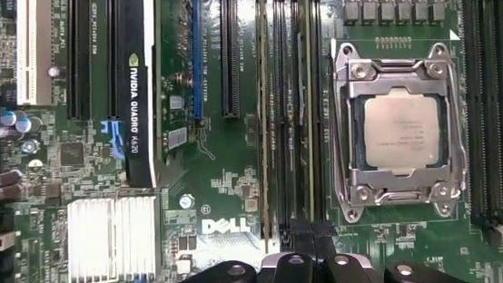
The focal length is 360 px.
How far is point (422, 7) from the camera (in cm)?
20.7
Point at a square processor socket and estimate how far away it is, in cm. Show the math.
Pixel: (402, 121)
Edges: (401, 88), (401, 174)
Apparent span = 174 − 88 = 86 px
Actual span ≈ 4.9 cm
Depth = focal length × actual span ÷ apparent span = 360 × 4.9 ÷ 86 = 20.5 cm
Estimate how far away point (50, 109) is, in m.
0.194
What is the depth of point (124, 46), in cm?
13.2
